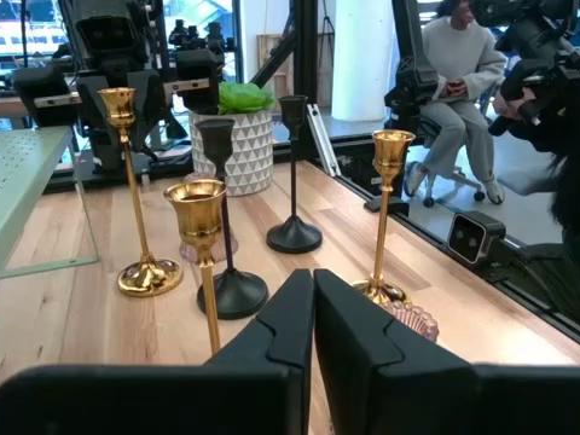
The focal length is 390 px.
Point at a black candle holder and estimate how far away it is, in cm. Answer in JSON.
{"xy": [295, 237], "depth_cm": 46.9}
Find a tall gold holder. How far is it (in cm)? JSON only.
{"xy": [150, 277], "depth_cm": 40.1}
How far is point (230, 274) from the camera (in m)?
0.374
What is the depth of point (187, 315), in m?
0.364
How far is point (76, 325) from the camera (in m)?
0.354
